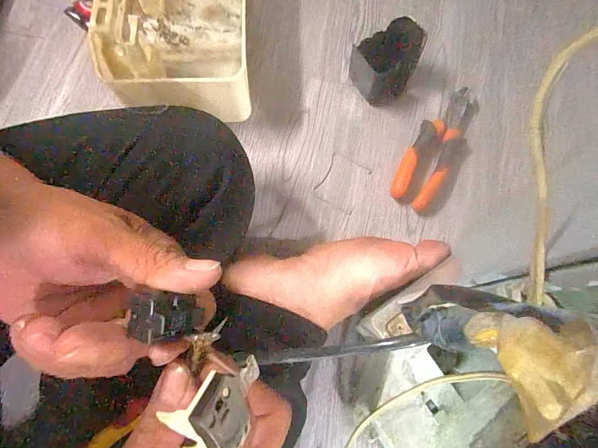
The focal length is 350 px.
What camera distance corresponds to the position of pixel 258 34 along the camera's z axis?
20.68 inches

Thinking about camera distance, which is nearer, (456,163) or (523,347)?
(523,347)

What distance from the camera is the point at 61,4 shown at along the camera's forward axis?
0.505m

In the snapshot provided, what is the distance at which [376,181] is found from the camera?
43.4 cm

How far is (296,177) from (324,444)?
0.293 meters

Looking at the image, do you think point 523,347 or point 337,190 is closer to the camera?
point 523,347

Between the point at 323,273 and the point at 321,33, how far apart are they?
0.388m

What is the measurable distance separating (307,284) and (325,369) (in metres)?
0.105

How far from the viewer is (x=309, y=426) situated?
1.149 feet

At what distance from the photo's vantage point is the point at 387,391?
0.284 m

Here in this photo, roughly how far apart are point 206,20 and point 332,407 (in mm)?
456

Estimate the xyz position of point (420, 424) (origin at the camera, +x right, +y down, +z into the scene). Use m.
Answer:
(0.097, 0.160, 0.278)

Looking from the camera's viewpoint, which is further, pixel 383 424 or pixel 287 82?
pixel 287 82

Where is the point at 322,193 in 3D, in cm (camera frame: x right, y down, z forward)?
(2.8, -3.8, 42.9)

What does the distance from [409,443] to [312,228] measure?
22.9cm

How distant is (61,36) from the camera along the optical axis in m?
0.499

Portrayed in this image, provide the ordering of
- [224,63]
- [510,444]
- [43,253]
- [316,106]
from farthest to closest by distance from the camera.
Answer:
[316,106], [224,63], [510,444], [43,253]

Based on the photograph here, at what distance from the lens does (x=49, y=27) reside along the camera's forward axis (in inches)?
19.75

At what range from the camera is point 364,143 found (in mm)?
451

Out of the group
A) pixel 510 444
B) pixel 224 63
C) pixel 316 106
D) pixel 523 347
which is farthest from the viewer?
pixel 316 106

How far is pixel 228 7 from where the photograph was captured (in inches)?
16.29

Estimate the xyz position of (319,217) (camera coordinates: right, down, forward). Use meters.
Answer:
(0.025, -0.008, 0.420)
